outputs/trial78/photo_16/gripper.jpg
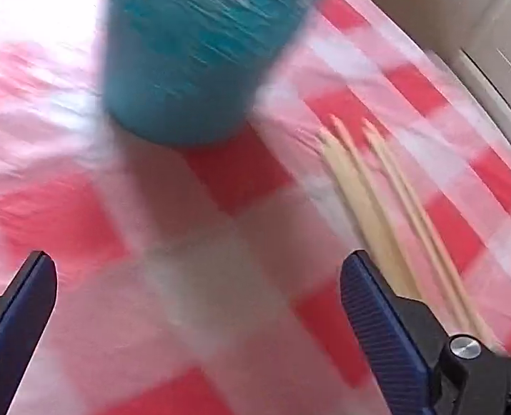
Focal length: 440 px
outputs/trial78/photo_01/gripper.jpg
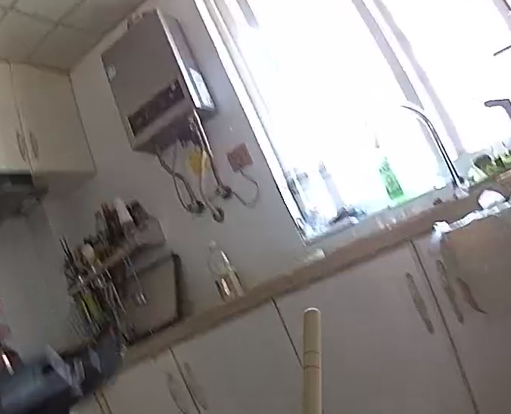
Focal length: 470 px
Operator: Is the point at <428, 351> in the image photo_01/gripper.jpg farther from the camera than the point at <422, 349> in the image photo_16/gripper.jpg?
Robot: yes
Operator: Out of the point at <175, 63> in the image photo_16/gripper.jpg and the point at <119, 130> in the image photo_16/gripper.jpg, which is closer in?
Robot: the point at <175, 63> in the image photo_16/gripper.jpg
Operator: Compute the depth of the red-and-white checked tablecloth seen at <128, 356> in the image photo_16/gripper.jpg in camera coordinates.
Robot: 18.1 cm
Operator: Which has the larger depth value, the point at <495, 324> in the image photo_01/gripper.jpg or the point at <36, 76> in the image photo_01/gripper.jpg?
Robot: the point at <36, 76> in the image photo_01/gripper.jpg
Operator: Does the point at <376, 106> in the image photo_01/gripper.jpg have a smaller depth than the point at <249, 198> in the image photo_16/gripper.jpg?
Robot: no
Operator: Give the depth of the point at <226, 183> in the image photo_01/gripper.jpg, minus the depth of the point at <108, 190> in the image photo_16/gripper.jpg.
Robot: 161.1 cm
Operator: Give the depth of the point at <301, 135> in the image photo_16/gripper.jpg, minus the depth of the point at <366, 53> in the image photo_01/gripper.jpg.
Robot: -141.9 cm
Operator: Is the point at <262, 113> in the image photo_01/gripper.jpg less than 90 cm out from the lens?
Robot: no
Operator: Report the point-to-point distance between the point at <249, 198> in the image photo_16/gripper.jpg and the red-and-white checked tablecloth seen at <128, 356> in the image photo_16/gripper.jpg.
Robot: 11.4 cm
